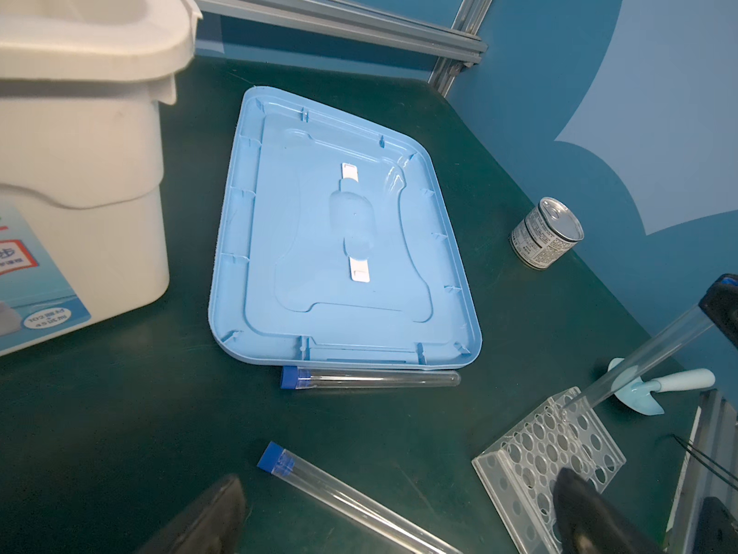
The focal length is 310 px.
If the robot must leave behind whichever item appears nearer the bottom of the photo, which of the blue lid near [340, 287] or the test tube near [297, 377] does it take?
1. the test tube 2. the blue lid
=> 2.
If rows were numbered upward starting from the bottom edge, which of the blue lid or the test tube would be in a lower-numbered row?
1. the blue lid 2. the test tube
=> 2.
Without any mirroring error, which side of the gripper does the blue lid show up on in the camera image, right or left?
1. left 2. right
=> 1.
